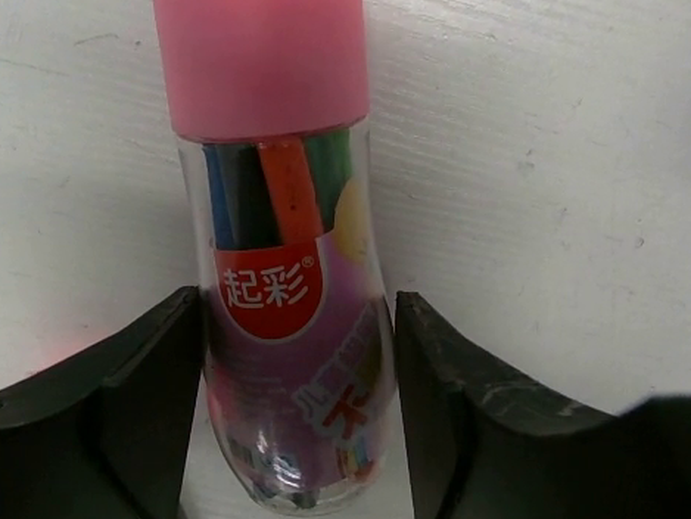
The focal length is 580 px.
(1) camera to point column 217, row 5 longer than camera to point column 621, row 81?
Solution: no
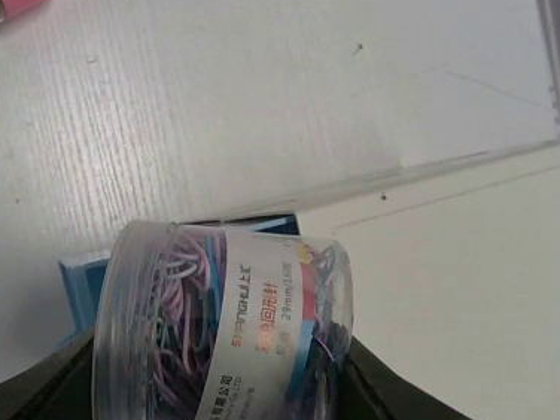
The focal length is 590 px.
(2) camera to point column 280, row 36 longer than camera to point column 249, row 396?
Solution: yes
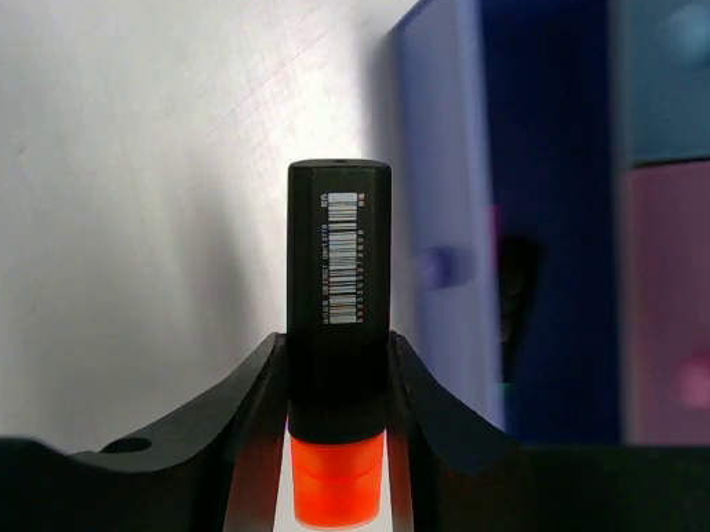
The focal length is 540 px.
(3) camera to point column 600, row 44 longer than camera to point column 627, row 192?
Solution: yes
